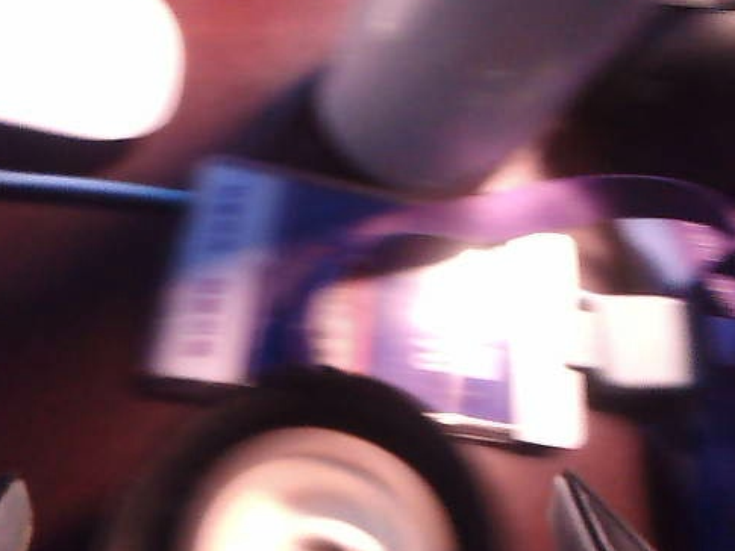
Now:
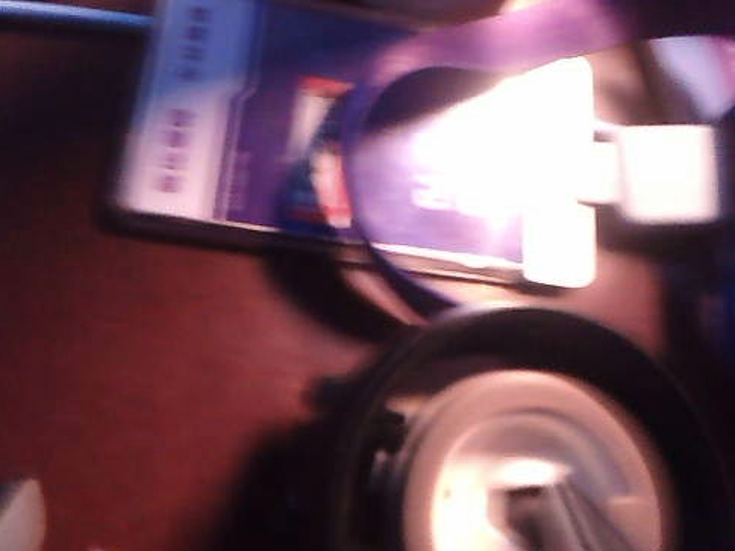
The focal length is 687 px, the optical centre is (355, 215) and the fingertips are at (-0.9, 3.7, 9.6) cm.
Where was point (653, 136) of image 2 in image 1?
[629, 307]
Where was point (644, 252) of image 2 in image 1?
[623, 412]
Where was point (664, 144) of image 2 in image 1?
[640, 314]
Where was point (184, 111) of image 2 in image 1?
[217, 280]
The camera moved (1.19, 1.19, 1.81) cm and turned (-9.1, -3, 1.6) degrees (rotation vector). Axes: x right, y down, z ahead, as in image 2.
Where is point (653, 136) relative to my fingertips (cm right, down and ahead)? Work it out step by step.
Match in image 1: (629, 307)
Lens distortion: small
Without the rotation = (629, 307) rotated by (9.1, 3, -1.6) degrees = (670, 190)
Parallax in y = 190 − 136 = 54 px
Pixels from centre = 190 − 215 = -25 px
Depth = (focal length × move down − pixels from centre × move ahead) ÷ parallax = (687 × 1.19 − (-25) × 1.81) ÷ 54 = (817.53 − (-45.25)) ÷ 54 = 862.78 ÷ 54 = 16.0 cm
Right of the camera = (x − centre x) × depth ÷ focal length = (653 − 355) × 16.0 ÷ 687 = 6.9 cm
Down from the camera = (y − centre y) × depth ÷ focal length = (136 − 215) × 16.0 ÷ 687 = -1.8 cm
From the fingertips = (right, down, depth) − fingertips = (6.9, -1.8, 16.0) − (-0.9, 3.7, 9.6) = (7.8, -5.5, 6.4) cm
If I closed now, would that point be between the fingertips? no
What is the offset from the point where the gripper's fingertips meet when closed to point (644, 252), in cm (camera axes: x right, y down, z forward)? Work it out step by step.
Match in image 1: (623, 412)
Lens distortion: small
Without the rotation = (623, 412) rotated by (9.1, 3, -1.6) degrees = (660, 293)
Parallax in y = 293 − 252 = 41 px
Pixels from centre = 293 − 215 = 78 px
Depth = (focal length × move down − pixels from centre × move ahead) ÷ parallax = (687 × 1.19 − 78 × 1.81) ÷ 41 = (817.53 − 141.18) ÷ 41 = 676.35 ÷ 41 = 16.5 cm
Right of the camera = (x − centre x) × depth ÷ focal length = (644 − 355) × 16.5 ÷ 687 = 6.9 cm
Down from the camera = (y − centre y) × depth ÷ focal length = (252 − 215) × 16.5 ÷ 687 = 0.9 cm
From the fingertips = (right, down, depth) − fingertips = (6.9, 0.9, 16.5) − (-0.9, 3.7, 9.6) = (7.8, -2.8, 6.9) cm
If I closed now, would that point be between the fingertips? no
